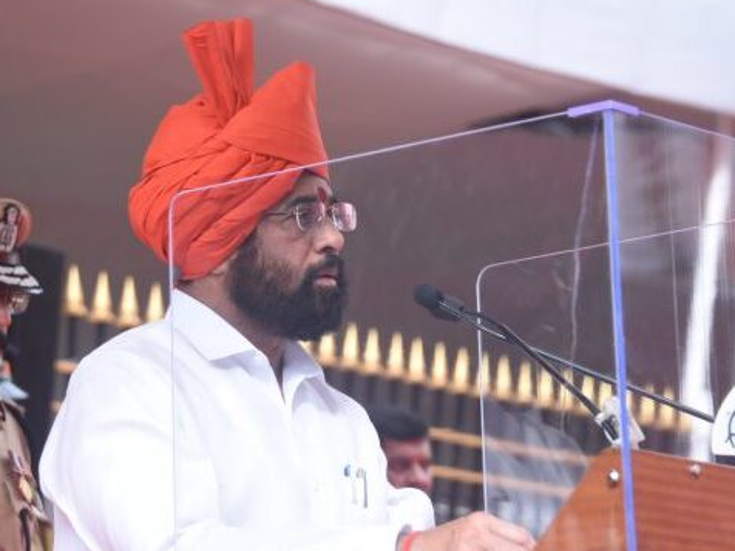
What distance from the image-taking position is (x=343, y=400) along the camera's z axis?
5.09 meters

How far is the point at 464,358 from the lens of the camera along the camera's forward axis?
482 cm

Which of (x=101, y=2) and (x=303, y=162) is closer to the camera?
(x=303, y=162)

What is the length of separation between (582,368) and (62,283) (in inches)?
255

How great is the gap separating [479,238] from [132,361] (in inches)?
37.8

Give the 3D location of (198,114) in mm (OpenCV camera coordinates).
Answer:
(-285, -271, 5945)

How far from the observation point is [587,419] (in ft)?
14.4

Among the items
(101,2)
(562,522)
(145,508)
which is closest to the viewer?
(562,522)

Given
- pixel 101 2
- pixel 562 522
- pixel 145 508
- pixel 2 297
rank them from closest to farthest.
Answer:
pixel 562 522, pixel 145 508, pixel 2 297, pixel 101 2

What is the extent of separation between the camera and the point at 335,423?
515 cm

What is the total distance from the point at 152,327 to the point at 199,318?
1.01 feet

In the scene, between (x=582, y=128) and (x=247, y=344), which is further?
(x=247, y=344)

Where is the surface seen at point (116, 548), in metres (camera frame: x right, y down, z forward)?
(-0.37, 0.40, 5.19)

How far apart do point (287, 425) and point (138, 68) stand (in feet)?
18.8

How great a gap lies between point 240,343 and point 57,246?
293 inches

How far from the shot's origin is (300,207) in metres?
5.09

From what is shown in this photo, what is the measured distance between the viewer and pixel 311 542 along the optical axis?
4.76m

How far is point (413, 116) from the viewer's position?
11.2m

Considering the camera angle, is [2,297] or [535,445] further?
[2,297]

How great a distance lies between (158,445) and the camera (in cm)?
524

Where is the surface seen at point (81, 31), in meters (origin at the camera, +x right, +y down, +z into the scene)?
(-0.84, -0.71, 10.31)

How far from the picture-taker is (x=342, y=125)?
11.1m

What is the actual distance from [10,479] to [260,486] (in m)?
2.99
